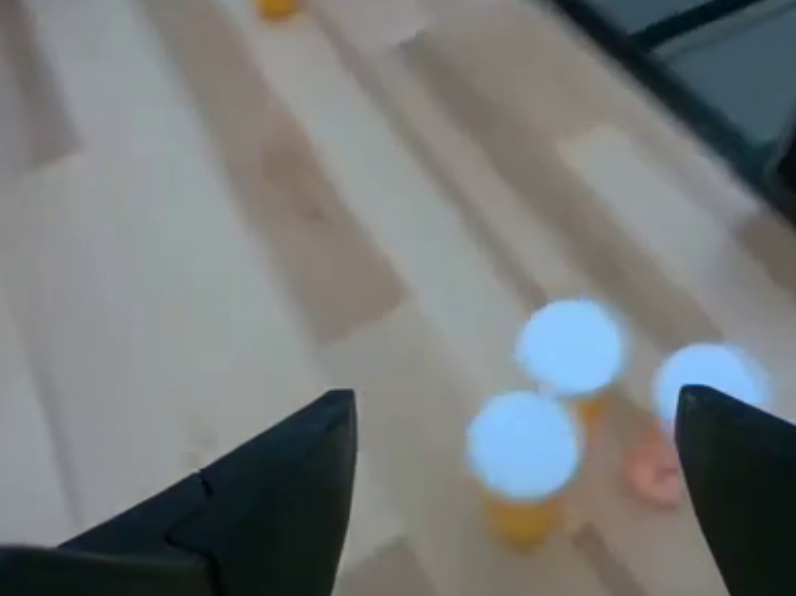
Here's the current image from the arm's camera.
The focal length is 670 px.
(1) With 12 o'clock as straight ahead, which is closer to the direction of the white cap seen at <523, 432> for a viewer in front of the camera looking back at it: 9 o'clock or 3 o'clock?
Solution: 9 o'clock
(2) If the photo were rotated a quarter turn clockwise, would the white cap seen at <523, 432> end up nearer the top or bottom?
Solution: bottom
